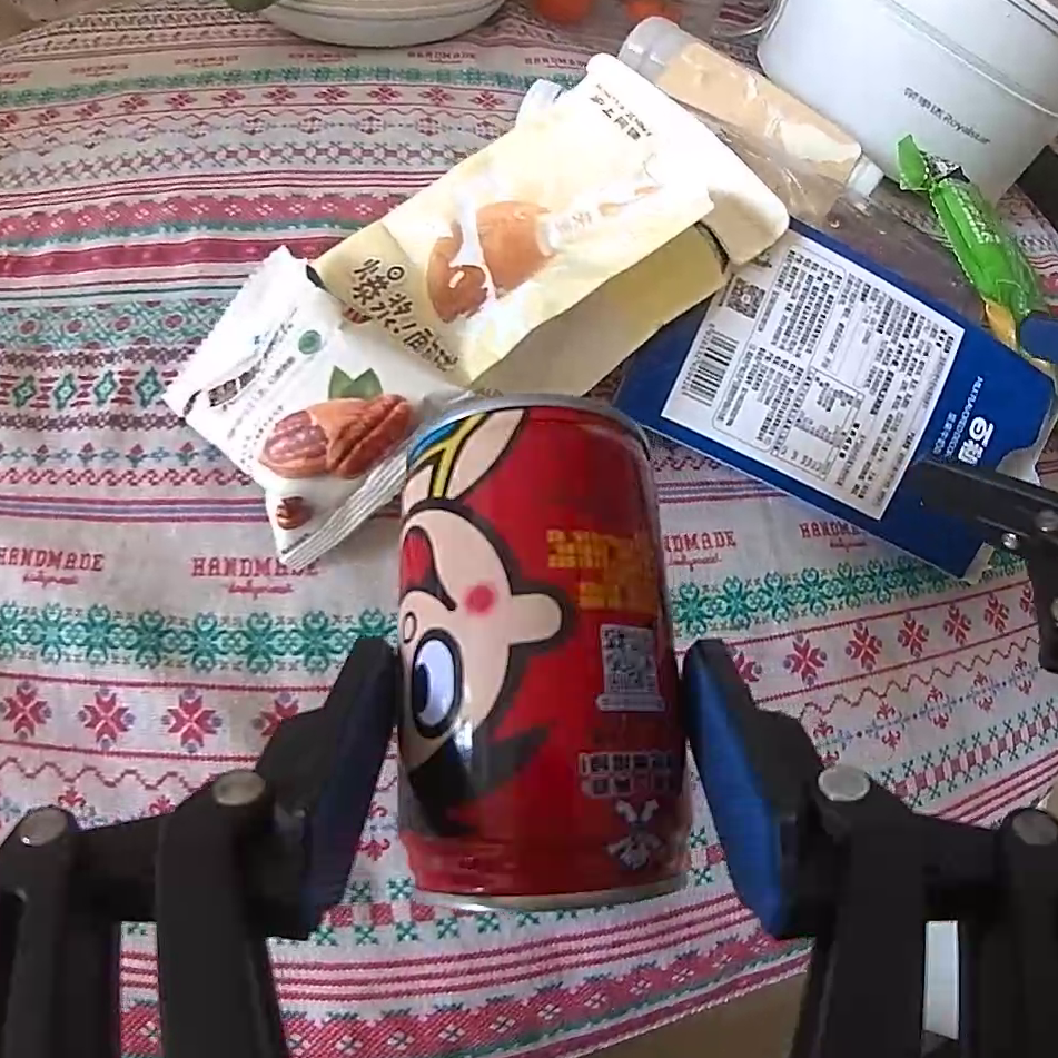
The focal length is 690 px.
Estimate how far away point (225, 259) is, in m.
0.243
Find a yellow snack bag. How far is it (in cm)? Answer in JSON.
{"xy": [555, 251], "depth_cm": 20.7}
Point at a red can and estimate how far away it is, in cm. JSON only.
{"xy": [540, 665], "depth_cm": 9.7}
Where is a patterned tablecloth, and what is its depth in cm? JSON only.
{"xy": [43, 496], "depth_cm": 18.2}
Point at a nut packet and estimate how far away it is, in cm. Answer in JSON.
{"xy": [295, 419], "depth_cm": 17.4}
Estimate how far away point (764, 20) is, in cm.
37.0
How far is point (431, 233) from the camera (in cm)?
22.0
